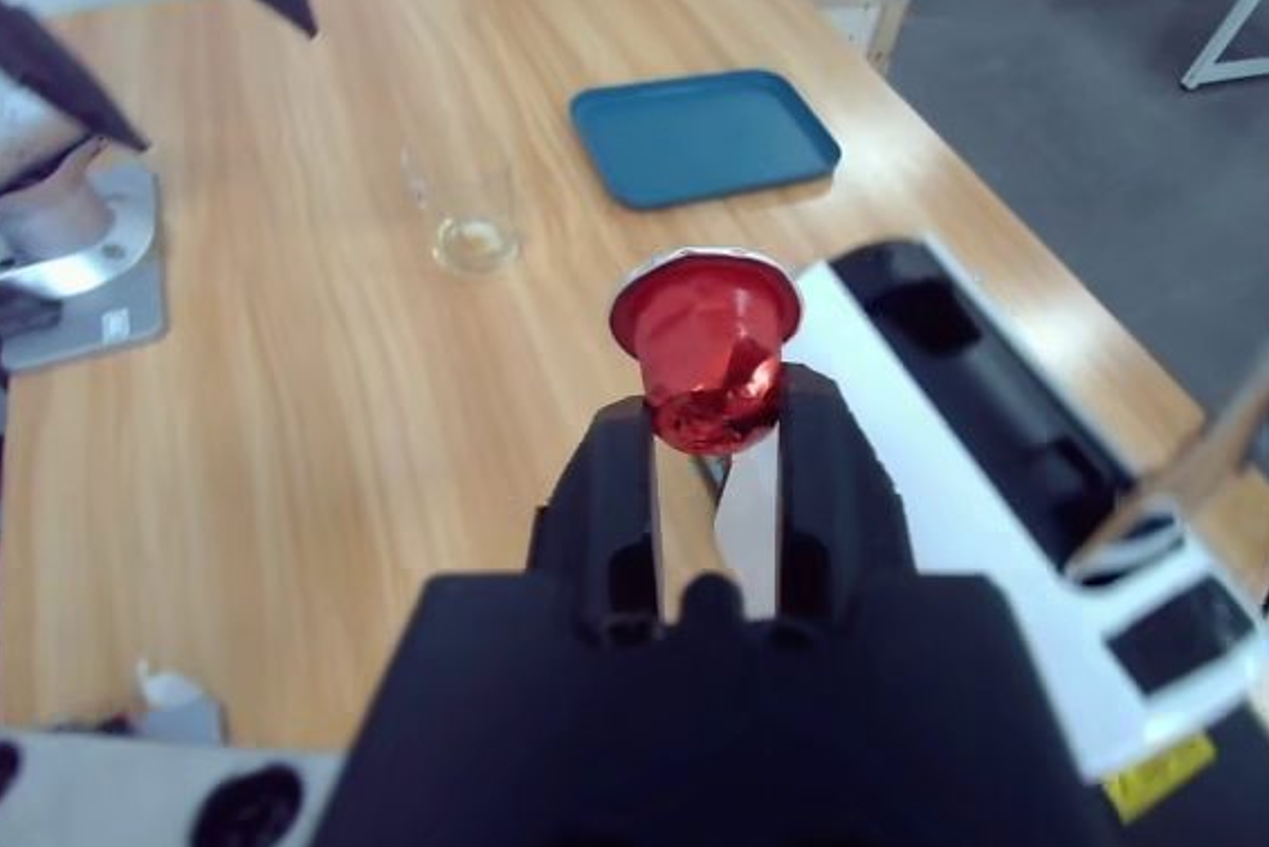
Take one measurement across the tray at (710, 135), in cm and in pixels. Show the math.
Actual size ≈ 24.1 cm
Opposite edges: (590, 153), (821, 122)
Size in the image = √((821 - 590)² + (153 - 122)²) = 233 px
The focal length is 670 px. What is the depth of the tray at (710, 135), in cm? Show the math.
Distance = focal length × actual size / size in the image = 670 × 24.1 / 233 = 69.3 cm
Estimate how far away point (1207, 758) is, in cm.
22.6
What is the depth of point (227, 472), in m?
0.416
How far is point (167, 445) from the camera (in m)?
0.419
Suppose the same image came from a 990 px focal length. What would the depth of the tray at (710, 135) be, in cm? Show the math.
Distance = focal length × actual size / size in the image = 990 × 24.1 / 233 = 102.4 cm
